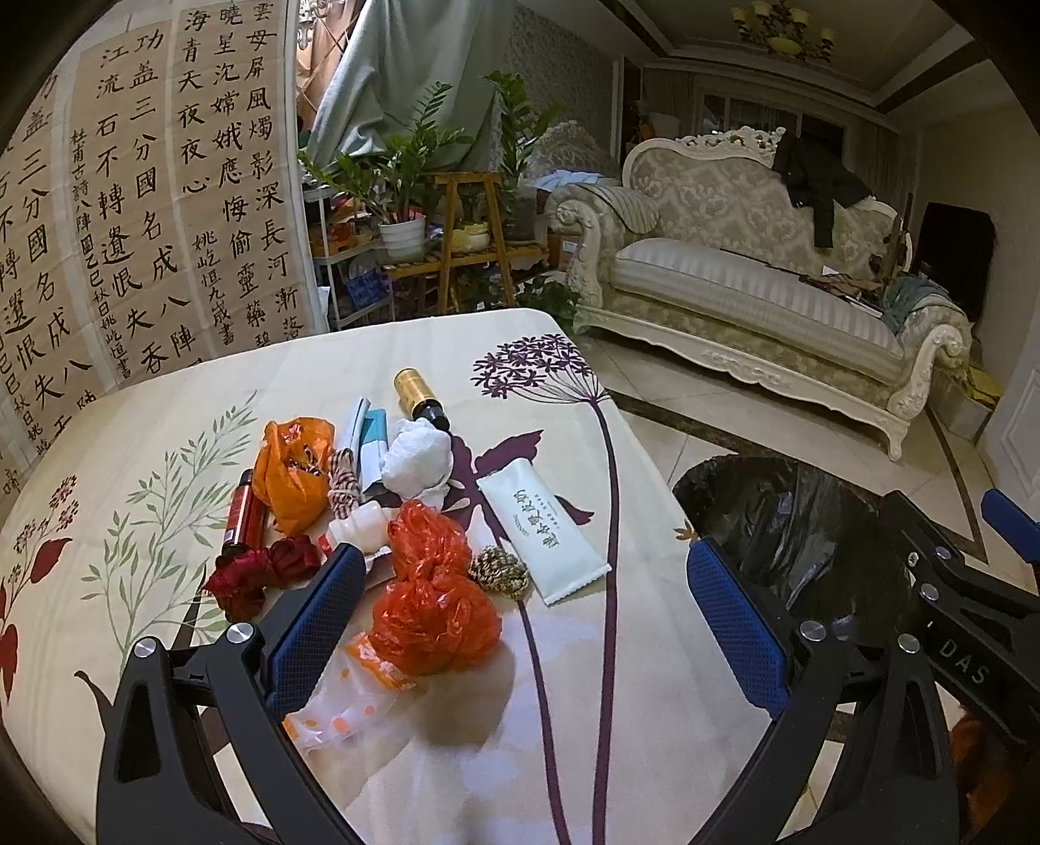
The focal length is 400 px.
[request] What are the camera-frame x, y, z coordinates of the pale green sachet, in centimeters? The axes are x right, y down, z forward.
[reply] (0.9, 5.3, 20.0)
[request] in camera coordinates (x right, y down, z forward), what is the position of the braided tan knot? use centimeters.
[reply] (-1.2, 6.4, 17.9)
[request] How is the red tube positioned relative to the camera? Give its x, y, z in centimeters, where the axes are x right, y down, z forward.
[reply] (-16.8, 4.5, 19.1)
